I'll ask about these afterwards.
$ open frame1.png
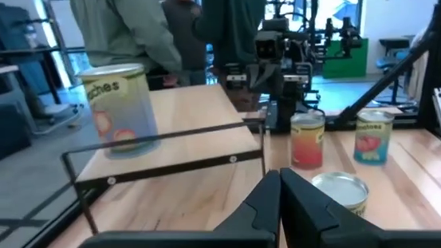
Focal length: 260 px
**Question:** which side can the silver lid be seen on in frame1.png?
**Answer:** Right.

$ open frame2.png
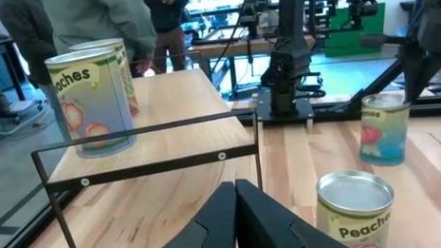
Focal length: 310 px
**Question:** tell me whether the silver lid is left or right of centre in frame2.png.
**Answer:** Right.

